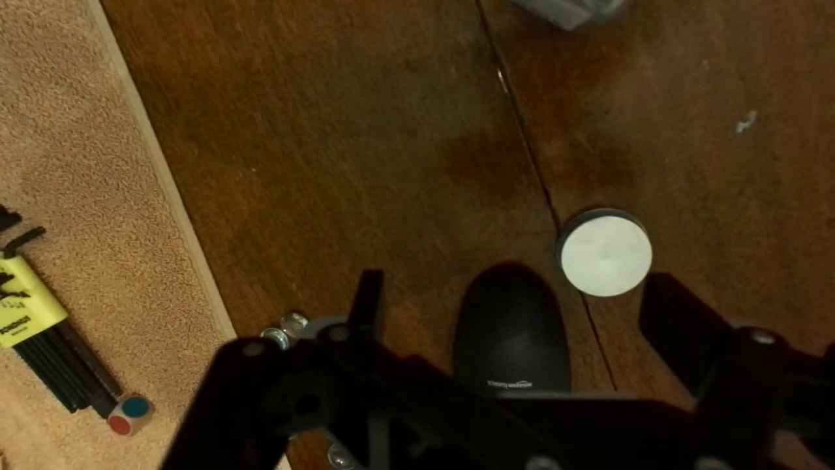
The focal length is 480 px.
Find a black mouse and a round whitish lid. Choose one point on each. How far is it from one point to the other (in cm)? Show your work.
Black mouse: pixel (511, 344), depth ≈ 23.6 cm
Round whitish lid: pixel (604, 240), depth ≈ 22.7 cm
Gap across the image ≈ 6.7 cm
Depth gap = 23.6 - 22.7 = 0.9 cm
Straight-line distance = sqrt(gap across the image^2 + depth gap^2) = sqrt(6.7^2 + 0.9^2) = 6.8 cm
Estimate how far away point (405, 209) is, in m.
0.25
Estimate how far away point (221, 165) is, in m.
0.26
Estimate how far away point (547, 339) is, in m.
0.24
